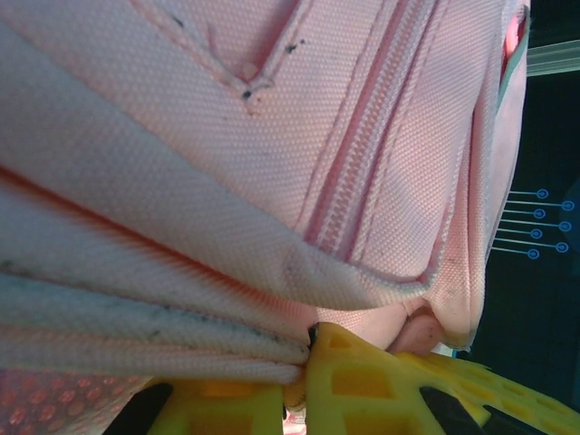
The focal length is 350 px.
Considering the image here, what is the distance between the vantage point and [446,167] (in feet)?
0.282

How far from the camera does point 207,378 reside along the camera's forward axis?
0.065 metres

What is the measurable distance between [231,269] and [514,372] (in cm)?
73.3

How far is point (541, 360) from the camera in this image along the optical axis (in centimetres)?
59.3

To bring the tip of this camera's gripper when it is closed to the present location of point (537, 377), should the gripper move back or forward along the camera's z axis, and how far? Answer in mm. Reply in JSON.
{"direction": "forward", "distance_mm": 499}

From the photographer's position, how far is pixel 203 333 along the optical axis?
0.061 m

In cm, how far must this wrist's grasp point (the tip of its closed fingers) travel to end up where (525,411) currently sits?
8.5

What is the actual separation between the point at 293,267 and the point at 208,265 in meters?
0.015

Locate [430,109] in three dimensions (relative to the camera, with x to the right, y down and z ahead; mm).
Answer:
(32, -25, 80)

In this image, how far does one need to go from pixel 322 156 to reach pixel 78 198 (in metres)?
0.042

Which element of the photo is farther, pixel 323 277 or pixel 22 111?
pixel 323 277

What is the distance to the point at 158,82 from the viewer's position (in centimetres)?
5.1

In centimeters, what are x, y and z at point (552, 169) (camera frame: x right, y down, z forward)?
(47.6, -8.7, 63.2)

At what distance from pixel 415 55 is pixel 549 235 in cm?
69.6

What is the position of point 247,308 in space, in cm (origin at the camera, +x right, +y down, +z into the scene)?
(-0.8, 1.7, 6.6)

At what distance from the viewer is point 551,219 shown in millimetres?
620

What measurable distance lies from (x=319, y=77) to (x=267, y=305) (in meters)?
0.045

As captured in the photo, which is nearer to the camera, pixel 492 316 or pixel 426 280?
pixel 426 280

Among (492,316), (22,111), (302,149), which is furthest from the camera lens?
(492,316)

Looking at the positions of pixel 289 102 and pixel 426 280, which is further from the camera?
pixel 426 280

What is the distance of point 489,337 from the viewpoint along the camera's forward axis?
0.645 meters

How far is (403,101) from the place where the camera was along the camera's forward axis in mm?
75

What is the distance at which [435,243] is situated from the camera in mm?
86

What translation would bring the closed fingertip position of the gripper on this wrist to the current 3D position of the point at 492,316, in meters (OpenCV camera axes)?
(0.374, 0.151, 0.555)

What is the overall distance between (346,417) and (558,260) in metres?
0.713

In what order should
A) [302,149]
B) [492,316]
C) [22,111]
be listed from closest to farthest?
1. [22,111]
2. [302,149]
3. [492,316]

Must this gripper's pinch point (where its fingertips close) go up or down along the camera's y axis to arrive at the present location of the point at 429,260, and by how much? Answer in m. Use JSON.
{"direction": "up", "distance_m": 0.024}
